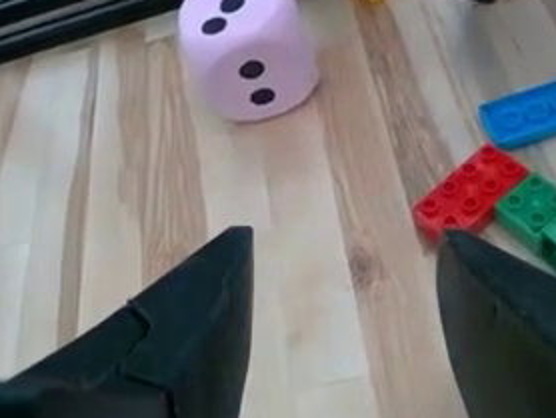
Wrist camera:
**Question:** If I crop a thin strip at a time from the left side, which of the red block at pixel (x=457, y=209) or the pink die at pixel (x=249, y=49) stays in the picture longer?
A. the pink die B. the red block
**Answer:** B

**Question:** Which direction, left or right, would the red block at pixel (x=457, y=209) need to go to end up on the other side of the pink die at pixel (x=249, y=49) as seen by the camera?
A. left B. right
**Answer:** A

